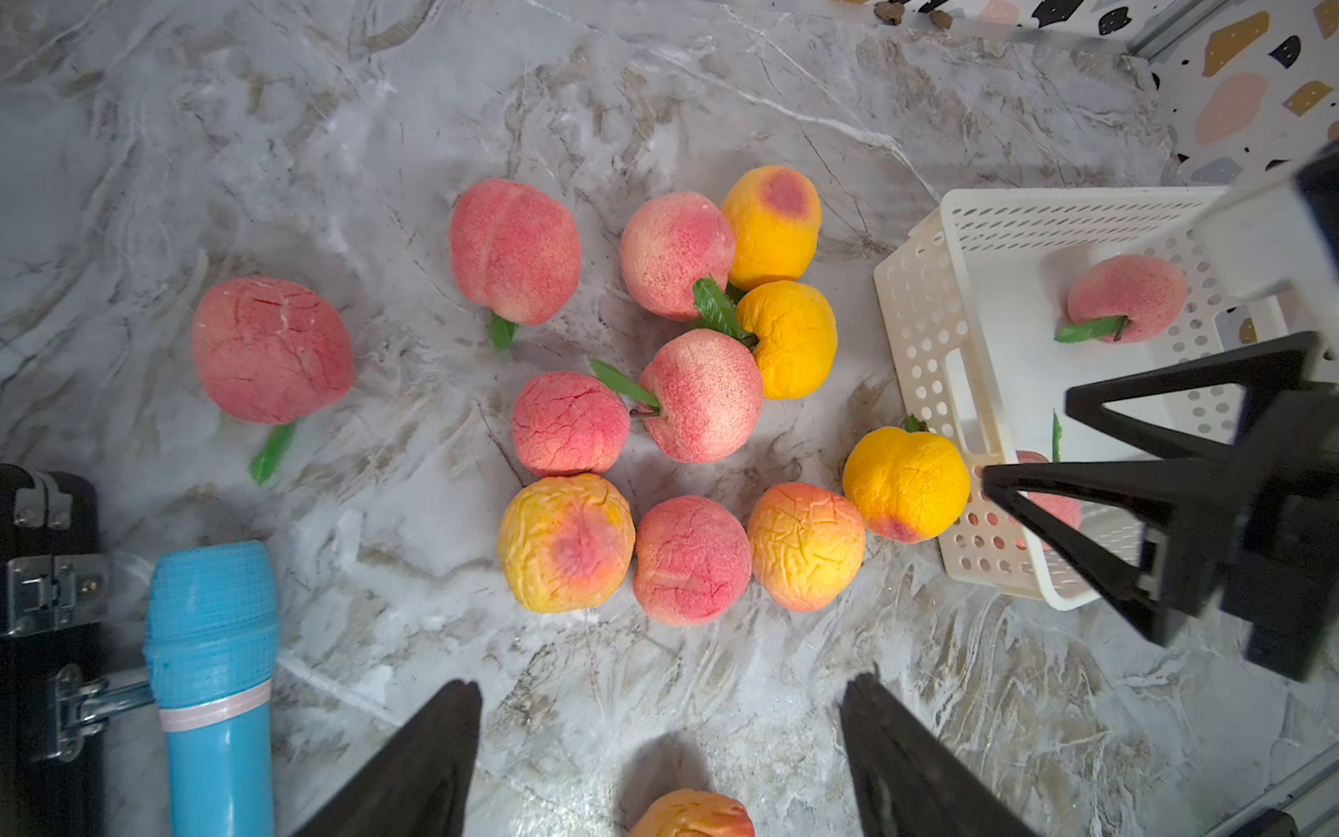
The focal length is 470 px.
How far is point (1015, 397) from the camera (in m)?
0.404
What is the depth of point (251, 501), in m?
0.245
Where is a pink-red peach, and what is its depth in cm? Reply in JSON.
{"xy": [513, 231], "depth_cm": 23.8}
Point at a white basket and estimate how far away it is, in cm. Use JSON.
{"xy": [1039, 234], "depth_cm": 38.8}
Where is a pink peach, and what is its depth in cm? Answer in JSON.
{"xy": [694, 556], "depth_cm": 23.8}
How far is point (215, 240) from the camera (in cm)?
25.9
